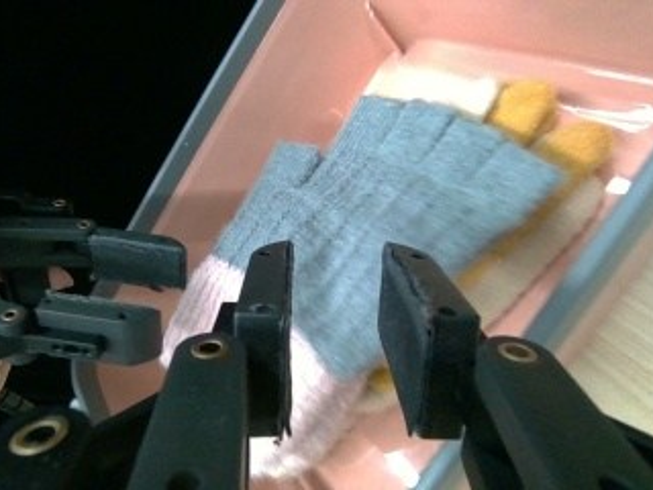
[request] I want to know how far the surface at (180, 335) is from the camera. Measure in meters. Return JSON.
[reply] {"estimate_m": 0.183}
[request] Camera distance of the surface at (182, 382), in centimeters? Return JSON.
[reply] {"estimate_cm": 6.0}
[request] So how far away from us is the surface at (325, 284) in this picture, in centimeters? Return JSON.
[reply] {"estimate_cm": 16.0}
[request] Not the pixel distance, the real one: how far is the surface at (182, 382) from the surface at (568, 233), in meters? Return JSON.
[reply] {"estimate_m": 0.166}
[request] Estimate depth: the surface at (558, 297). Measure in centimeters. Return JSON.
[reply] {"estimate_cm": 10.2}
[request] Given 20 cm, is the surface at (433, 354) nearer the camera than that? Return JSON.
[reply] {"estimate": true}
